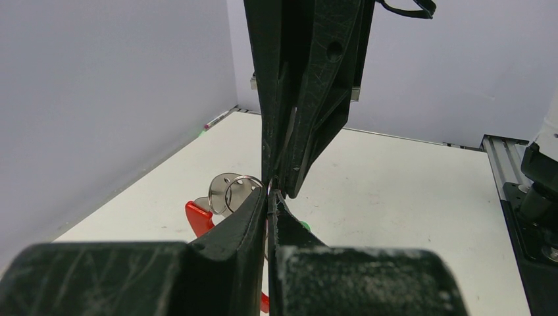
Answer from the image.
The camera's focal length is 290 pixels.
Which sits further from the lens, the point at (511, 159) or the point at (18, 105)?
the point at (511, 159)
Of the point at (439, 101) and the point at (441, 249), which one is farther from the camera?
the point at (439, 101)
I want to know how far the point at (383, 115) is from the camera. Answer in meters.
approximately 0.817 m
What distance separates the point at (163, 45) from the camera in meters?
approximately 0.670 m
